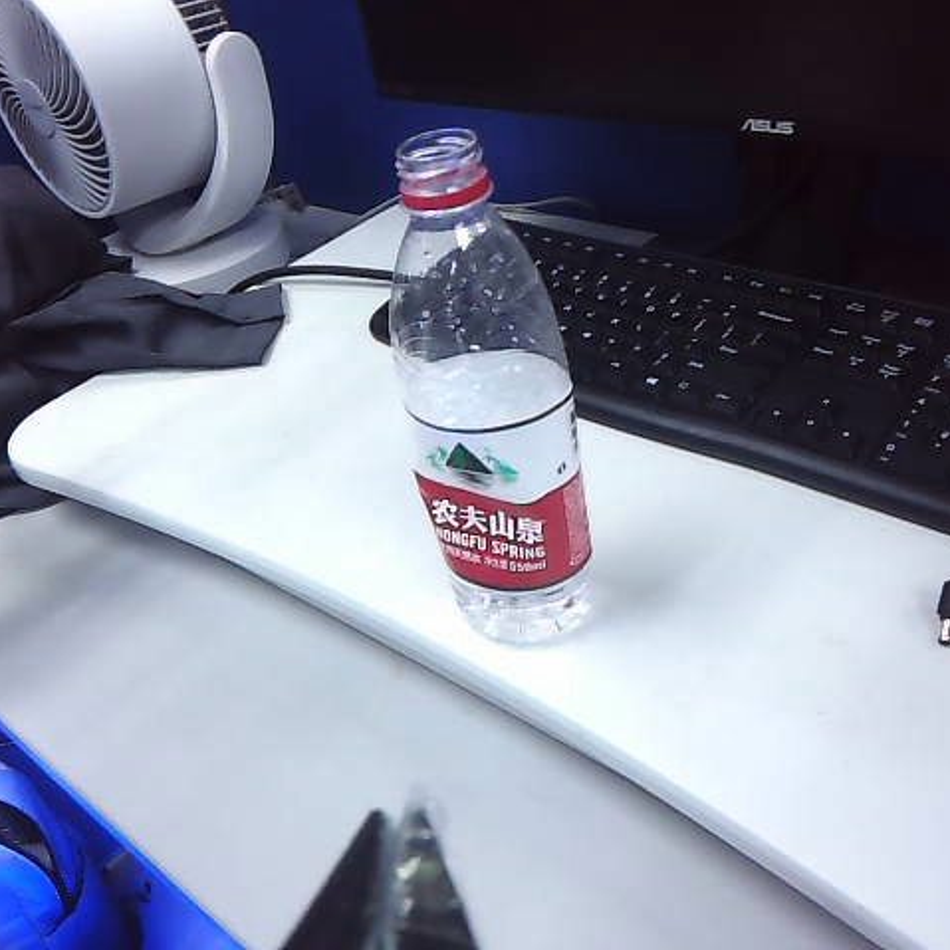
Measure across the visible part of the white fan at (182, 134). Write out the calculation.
Actual size ≈ 22.0 cm
Edge pixels: (23, 151), (272, 125)
Apparent size = √((272 - 23)² + (151 - 125)²) = 250 px
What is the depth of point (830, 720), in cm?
37.0
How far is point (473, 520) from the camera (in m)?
0.38
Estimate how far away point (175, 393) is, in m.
0.64
